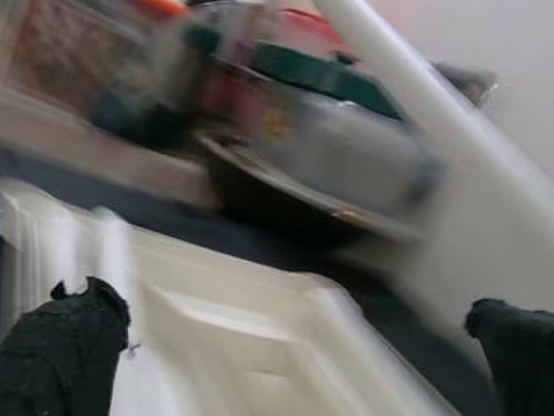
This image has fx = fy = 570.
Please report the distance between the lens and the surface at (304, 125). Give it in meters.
0.911 meters
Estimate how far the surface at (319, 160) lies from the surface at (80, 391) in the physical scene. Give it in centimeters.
83.8 centimeters
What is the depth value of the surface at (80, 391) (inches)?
3.0 inches
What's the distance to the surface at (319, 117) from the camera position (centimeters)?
88.0 centimeters
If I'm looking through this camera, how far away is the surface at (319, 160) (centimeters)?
90.4 centimeters
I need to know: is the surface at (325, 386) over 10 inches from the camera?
Yes
